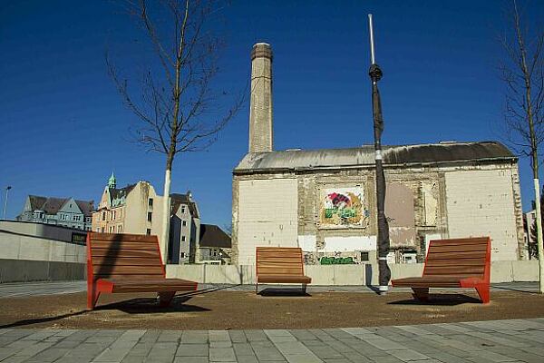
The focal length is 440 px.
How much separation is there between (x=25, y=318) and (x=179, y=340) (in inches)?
105

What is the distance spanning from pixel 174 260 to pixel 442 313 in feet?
219

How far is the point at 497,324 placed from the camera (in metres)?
5.48

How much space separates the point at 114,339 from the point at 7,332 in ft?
4.03

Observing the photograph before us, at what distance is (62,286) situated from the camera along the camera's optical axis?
15039 millimetres

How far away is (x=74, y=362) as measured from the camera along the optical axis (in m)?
3.49

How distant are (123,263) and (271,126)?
1553 inches

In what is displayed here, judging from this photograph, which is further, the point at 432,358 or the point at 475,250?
the point at 475,250

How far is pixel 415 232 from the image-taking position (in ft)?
109

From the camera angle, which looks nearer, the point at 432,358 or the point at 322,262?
the point at 432,358

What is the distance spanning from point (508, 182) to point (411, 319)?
1186 inches

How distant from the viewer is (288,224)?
3512cm

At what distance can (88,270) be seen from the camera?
666cm

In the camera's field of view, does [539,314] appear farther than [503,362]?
Yes

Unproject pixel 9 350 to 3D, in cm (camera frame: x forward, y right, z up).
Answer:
(381, -226, -145)

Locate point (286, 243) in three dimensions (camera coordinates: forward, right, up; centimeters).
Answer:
(3481, 117, -487)

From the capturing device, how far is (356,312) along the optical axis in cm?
705

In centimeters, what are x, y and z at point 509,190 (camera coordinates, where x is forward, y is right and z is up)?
(3189, 1705, -62)

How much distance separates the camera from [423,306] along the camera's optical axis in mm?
7988

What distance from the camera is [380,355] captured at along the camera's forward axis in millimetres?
3879

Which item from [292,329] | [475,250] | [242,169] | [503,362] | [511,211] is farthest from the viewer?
[242,169]

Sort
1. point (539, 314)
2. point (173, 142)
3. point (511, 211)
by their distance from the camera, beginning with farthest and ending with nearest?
point (511, 211), point (173, 142), point (539, 314)

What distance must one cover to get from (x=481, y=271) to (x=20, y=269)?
59.4 feet
